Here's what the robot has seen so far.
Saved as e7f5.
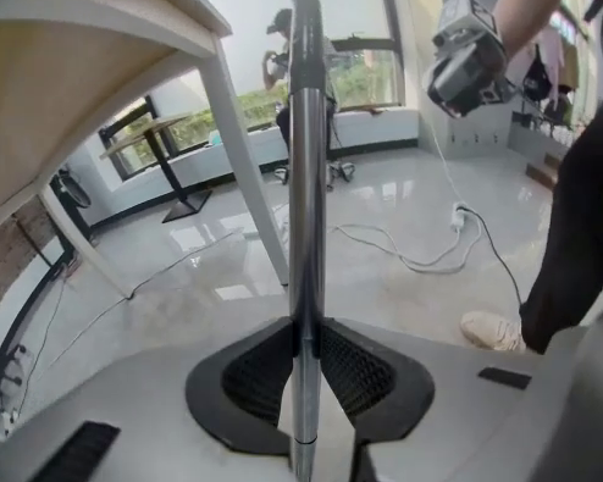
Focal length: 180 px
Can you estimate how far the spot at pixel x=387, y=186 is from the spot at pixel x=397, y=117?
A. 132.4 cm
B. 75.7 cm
B
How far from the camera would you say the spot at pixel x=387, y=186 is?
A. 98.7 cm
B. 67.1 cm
A
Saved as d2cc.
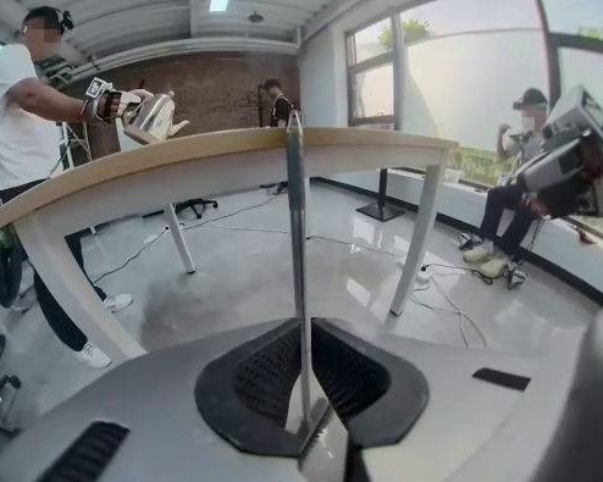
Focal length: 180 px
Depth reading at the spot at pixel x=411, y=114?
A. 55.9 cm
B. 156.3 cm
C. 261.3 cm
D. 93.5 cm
B
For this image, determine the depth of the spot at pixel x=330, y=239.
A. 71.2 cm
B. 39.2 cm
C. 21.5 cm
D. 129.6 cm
D
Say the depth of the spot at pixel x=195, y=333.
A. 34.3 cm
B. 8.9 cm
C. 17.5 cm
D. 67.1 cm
D
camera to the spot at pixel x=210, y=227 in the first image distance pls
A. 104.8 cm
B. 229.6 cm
A
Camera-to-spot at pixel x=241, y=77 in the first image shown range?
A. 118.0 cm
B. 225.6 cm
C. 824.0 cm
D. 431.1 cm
A
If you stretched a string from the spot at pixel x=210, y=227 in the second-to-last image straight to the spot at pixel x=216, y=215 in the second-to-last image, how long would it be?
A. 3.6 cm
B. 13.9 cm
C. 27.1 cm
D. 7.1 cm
B
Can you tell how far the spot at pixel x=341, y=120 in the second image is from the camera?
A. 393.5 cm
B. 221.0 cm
B
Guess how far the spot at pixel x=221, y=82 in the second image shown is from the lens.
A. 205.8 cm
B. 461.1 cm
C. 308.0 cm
A
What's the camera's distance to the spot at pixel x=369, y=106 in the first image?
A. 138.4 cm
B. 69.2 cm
A
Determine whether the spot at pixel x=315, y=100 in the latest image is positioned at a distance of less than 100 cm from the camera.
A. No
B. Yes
A
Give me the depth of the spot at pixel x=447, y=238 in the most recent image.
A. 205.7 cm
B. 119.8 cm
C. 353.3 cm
B
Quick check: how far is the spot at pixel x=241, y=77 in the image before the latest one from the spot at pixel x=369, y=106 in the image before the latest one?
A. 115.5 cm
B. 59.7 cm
A
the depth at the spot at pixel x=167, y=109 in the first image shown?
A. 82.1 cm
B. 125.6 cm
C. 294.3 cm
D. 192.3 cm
B
